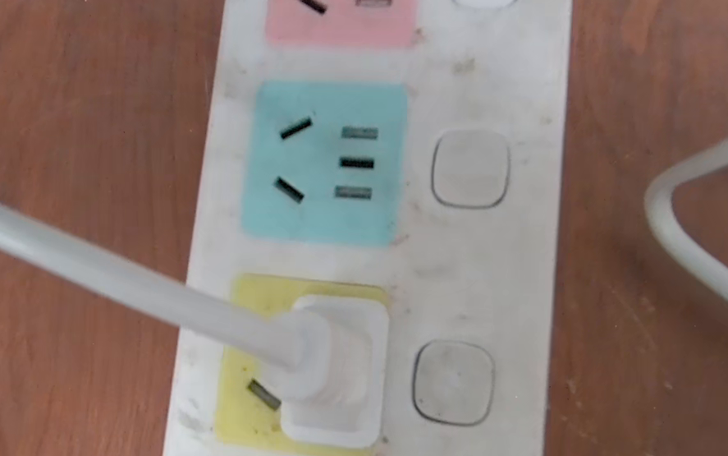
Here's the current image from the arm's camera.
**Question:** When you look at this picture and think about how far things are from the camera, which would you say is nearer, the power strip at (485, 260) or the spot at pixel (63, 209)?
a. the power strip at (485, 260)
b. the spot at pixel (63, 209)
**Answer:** a

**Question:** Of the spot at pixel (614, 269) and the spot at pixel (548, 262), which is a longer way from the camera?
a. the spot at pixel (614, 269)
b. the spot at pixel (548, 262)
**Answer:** a

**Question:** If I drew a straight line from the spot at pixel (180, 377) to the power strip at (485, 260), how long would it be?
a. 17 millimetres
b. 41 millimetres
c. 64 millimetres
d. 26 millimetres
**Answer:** c

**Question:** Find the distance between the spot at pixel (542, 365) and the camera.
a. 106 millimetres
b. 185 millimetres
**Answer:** a

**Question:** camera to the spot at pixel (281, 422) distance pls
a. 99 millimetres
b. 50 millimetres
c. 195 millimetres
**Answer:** a

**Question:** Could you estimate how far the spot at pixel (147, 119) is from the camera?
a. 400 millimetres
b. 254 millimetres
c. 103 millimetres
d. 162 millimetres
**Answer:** d

